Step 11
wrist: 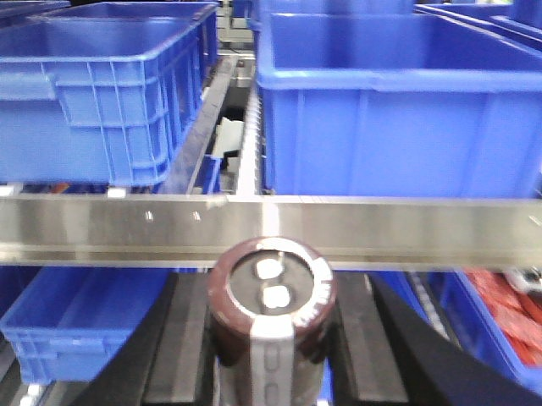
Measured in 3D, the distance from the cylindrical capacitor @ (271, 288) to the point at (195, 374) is 26 millimetres.
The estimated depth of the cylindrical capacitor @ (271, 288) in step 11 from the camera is 95 millimetres.
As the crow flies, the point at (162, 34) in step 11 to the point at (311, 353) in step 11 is 865 millimetres.
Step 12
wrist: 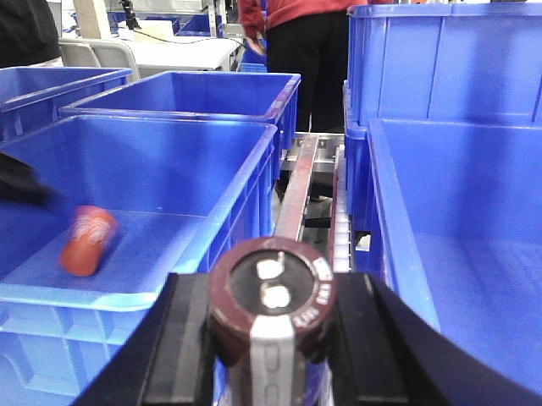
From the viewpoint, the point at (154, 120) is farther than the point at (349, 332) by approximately 517 millimetres.
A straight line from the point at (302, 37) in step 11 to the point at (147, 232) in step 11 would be 529 millimetres long.
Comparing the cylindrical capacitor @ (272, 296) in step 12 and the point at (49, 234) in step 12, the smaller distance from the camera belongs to the cylindrical capacitor @ (272, 296) in step 12.
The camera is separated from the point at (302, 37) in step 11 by 842 millimetres.
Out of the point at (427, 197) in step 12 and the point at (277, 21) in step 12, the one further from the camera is the point at (277, 21) in step 12.
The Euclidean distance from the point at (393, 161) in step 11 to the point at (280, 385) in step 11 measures 425 millimetres.
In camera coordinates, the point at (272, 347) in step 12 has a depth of 87 millimetres.
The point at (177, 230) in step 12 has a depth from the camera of 619 millimetres.
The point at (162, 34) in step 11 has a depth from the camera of 852 millimetres.
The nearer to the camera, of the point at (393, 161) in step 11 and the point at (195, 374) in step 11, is the point at (195, 374) in step 11.
